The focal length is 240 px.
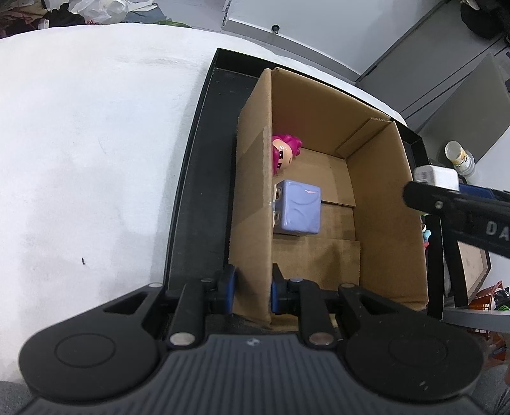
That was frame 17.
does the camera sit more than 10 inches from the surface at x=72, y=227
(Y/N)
N
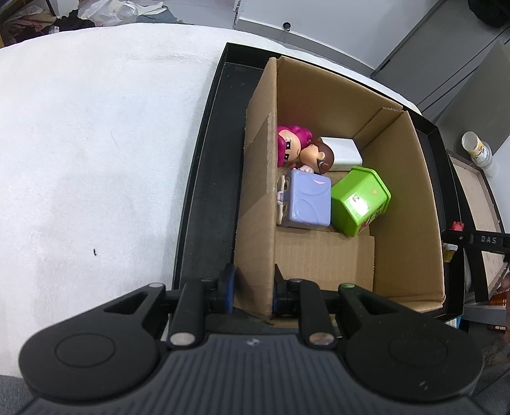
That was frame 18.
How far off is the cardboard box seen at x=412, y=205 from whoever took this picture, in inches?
Looks like 7 inches.
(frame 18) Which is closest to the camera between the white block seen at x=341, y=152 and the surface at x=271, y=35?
That's the white block seen at x=341, y=152.
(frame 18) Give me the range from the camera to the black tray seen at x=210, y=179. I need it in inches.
9 inches.
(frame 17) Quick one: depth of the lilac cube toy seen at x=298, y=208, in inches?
8 inches, roughly.
